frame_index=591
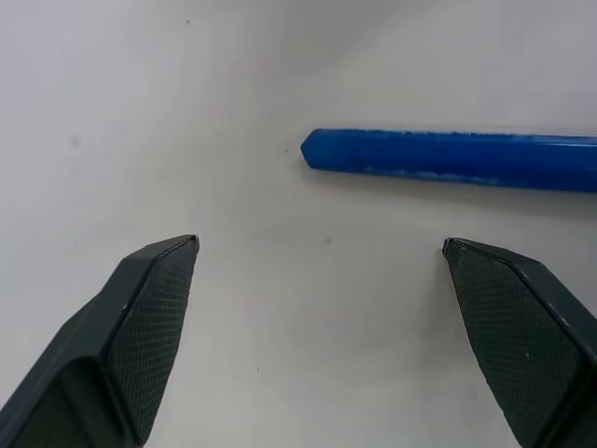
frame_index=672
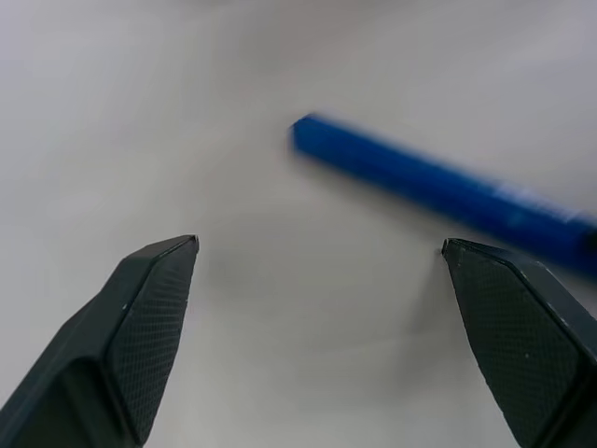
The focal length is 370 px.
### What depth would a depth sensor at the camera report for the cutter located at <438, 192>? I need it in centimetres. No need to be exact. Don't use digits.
Ten centimetres

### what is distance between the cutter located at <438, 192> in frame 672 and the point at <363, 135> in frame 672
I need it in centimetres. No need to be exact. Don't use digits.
Three centimetres

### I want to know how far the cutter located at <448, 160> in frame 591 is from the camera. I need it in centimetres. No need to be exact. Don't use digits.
Ten centimetres

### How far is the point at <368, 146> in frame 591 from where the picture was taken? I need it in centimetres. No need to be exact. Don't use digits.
Eleven centimetres

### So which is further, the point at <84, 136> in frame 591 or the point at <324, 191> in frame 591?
The point at <84, 136> in frame 591

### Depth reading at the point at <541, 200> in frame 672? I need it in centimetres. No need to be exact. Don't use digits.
Ten centimetres

